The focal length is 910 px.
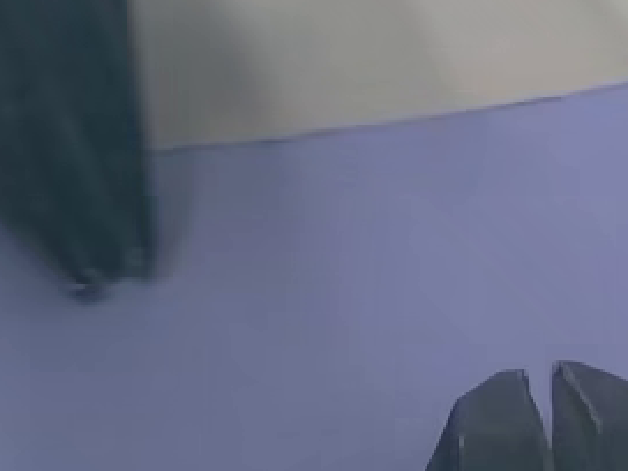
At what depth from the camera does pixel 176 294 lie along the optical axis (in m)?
0.114

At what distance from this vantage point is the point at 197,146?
0.425 ft

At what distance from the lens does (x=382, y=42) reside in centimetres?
14.6

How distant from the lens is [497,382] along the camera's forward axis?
8.6 cm

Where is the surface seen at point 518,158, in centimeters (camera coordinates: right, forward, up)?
(2.9, 12.7, 1.1)

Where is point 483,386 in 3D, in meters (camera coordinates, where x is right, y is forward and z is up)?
(0.016, 0.085, -0.014)

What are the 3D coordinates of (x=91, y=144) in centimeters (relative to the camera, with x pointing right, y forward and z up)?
(-2.5, 10.9, 1.0)

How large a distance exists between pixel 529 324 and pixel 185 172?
0.166 ft

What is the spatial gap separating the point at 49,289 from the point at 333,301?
3.4cm

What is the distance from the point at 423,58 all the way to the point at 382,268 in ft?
0.143

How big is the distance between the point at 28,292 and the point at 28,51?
0.092 feet

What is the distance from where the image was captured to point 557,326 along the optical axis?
106 millimetres

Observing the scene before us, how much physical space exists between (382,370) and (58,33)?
2.10 inches

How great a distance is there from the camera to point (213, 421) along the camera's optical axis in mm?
102

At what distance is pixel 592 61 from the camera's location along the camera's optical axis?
5.60 inches

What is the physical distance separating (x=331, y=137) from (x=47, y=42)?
3.9 centimetres

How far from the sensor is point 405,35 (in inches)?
5.79

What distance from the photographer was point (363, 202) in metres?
0.123
